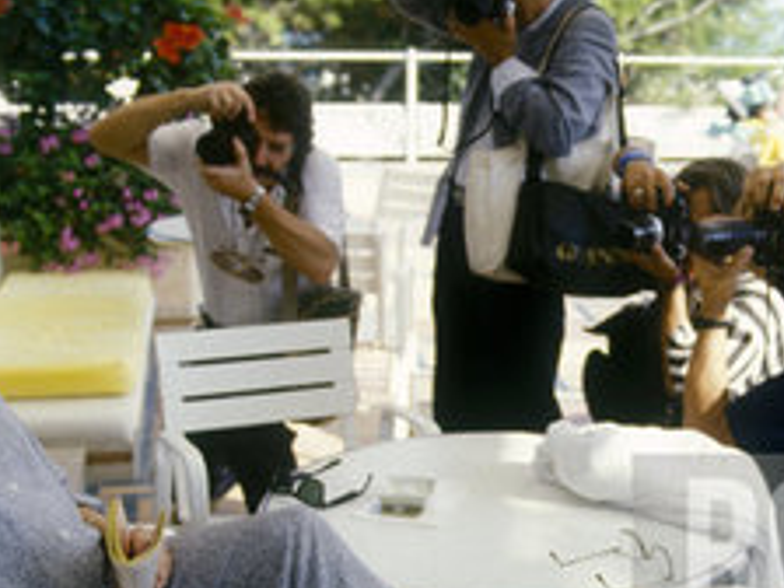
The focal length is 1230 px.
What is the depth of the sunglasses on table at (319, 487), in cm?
203.9
